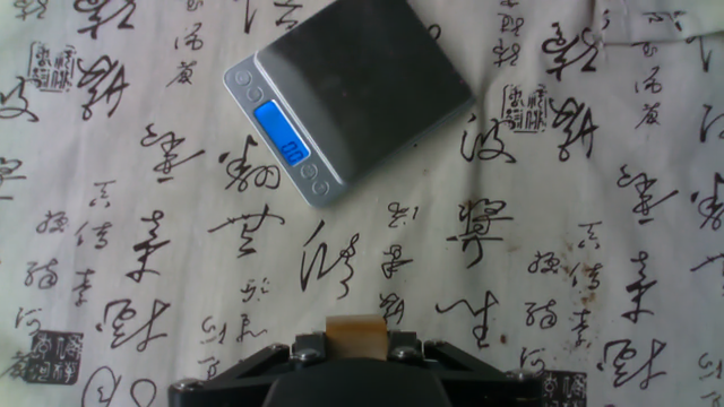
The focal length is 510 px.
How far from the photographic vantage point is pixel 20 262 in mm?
309

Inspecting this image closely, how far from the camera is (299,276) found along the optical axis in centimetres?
31.5

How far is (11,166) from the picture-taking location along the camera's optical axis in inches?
12.47

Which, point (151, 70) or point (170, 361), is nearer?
point (170, 361)

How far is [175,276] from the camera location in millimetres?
312

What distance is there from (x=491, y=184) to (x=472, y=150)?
25 mm

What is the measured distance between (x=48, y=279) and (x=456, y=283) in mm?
248

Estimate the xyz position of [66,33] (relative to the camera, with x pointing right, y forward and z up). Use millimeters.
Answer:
(-192, 328, 106)

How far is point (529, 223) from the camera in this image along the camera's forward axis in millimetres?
324

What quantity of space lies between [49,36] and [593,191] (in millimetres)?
362

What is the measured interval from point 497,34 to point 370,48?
8.6 centimetres

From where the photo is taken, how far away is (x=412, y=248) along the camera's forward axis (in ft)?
1.048

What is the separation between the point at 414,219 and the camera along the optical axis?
32.2 cm

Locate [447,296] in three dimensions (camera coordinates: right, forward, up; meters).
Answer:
(0.051, 0.316, -0.061)

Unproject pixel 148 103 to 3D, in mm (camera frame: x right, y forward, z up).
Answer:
(-137, 325, 61)

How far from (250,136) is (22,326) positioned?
0.578ft

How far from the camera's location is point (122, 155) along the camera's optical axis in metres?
0.320

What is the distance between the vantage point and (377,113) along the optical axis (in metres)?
0.318

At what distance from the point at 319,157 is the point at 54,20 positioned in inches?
7.58
